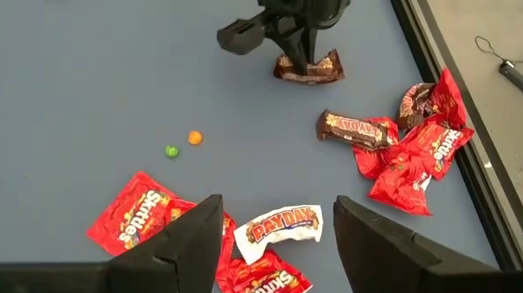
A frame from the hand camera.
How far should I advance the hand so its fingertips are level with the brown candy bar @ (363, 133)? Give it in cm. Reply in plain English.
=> Estimated 24.3 cm.
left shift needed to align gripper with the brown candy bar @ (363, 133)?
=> no
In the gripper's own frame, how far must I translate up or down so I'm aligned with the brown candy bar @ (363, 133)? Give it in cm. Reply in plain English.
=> It's 4.0 cm down.
